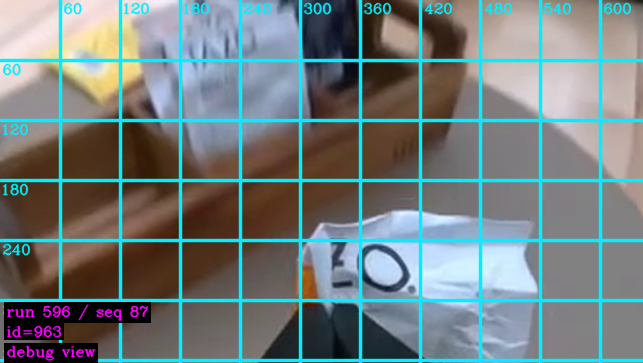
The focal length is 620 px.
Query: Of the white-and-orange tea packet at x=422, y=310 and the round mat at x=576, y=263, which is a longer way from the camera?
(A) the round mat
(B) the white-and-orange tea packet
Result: A
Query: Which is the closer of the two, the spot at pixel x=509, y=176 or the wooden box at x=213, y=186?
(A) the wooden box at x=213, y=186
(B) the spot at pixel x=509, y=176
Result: A
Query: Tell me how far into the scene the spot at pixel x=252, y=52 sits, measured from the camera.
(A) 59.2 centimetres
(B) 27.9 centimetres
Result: B
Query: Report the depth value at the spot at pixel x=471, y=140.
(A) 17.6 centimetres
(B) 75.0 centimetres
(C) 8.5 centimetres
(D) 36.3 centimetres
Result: D
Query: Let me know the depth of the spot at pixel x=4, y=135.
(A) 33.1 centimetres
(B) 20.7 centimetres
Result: A
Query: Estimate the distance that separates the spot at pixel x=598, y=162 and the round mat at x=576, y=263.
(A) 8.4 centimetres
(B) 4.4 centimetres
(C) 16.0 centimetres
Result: A
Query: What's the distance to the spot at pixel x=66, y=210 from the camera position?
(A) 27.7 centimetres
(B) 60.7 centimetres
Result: A
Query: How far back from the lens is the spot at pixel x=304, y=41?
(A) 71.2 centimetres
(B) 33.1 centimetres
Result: B
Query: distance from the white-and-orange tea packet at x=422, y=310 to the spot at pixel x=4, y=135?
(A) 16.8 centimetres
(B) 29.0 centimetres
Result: B
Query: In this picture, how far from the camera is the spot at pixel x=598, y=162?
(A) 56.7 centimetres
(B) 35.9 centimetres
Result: B
